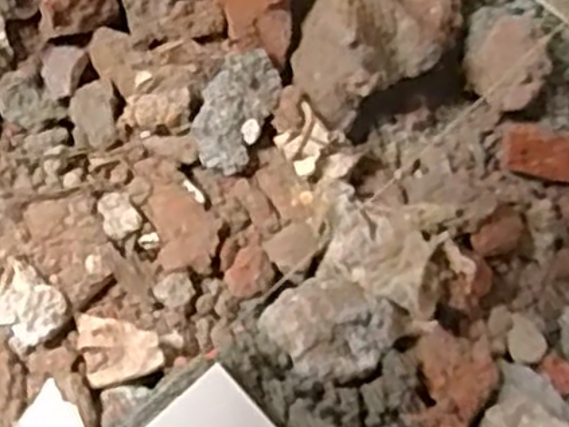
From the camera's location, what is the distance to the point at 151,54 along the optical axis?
1.487 feet

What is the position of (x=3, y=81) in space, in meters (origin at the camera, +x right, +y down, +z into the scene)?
(-0.144, -0.068, 0.451)

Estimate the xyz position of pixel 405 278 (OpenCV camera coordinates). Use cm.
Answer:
(5.9, 3.2, 43.8)

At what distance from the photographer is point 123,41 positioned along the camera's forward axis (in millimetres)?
460

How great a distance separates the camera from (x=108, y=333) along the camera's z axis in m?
0.43

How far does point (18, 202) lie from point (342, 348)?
17.8 cm

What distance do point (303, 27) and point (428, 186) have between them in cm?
10.6

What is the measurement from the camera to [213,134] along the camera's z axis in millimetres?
445

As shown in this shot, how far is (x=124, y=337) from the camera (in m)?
0.43

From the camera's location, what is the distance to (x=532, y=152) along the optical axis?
46.9 cm

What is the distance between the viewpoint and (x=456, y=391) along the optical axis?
0.43 metres

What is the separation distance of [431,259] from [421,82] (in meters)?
0.10

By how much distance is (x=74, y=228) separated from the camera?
438 millimetres

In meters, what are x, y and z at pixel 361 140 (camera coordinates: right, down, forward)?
(0.041, -0.039, 0.478)

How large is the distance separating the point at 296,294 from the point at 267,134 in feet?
0.27

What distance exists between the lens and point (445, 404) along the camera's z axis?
43.2 centimetres

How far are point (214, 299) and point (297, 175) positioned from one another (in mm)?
75

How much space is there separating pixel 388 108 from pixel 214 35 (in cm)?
10.3

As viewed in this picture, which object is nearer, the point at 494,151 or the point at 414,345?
the point at 414,345
